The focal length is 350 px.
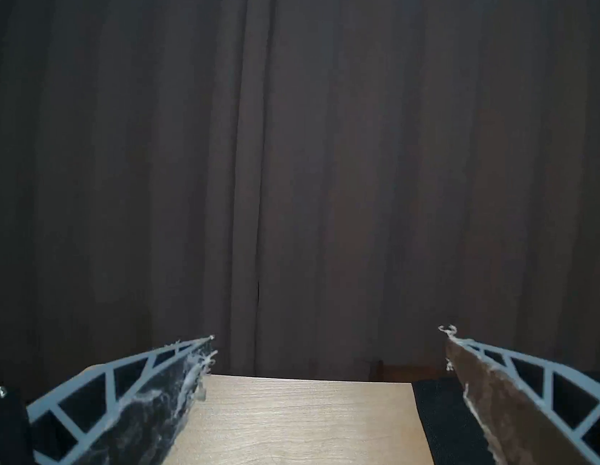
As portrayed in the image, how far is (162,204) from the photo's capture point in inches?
42.34

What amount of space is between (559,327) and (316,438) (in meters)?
1.126

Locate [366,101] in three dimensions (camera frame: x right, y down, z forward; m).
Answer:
(0.197, -0.397, 1.038)

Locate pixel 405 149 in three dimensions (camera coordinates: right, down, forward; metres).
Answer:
(0.320, -0.258, 1.053)

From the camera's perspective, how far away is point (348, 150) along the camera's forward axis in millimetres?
1057

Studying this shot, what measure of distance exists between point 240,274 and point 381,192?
50.3 cm

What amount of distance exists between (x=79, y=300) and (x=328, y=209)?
34.33 inches

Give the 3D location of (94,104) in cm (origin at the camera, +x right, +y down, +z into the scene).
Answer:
(-63.1, -39.0, 104.8)

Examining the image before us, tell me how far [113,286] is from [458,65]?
4.215ft

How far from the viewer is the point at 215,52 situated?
1.007 m

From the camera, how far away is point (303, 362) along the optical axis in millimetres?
1146

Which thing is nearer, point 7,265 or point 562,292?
point 562,292

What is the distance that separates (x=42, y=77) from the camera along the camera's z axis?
104.6 cm

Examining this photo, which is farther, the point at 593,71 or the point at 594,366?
the point at 594,366

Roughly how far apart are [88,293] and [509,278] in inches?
54.49

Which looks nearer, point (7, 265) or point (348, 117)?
point (348, 117)

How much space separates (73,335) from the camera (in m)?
1.152

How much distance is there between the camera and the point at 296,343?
1136mm

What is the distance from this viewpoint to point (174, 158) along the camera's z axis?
3.460 ft

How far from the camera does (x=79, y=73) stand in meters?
1.039

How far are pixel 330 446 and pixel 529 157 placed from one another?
3.492 ft
